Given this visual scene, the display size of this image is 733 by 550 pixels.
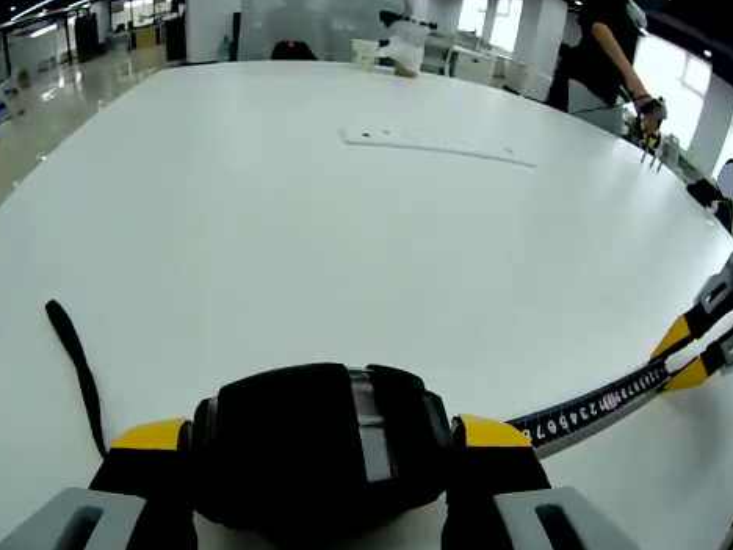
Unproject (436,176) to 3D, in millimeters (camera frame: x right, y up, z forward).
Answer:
(82, 112, 364)

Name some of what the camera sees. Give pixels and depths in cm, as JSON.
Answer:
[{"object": "black tape measure case", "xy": [323, 442], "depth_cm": 7.1}]

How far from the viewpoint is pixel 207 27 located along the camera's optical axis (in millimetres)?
3295

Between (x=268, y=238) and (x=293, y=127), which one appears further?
(x=293, y=127)

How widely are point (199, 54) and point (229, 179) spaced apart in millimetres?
5012

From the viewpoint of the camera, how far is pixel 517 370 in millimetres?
196

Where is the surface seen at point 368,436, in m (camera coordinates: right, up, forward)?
(0.001, -0.040, 0.075)

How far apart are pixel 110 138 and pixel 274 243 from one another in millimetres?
386

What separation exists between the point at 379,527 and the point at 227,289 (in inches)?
6.72

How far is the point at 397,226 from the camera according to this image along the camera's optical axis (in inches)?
11.11

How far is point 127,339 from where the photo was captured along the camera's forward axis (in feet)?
0.537

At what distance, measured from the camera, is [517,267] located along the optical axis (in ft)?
0.885

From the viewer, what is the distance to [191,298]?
0.196m

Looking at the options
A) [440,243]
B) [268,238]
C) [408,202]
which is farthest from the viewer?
[408,202]

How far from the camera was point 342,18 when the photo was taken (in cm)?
85.8

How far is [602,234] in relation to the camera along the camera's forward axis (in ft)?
1.168

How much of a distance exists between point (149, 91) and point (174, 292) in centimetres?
65.7
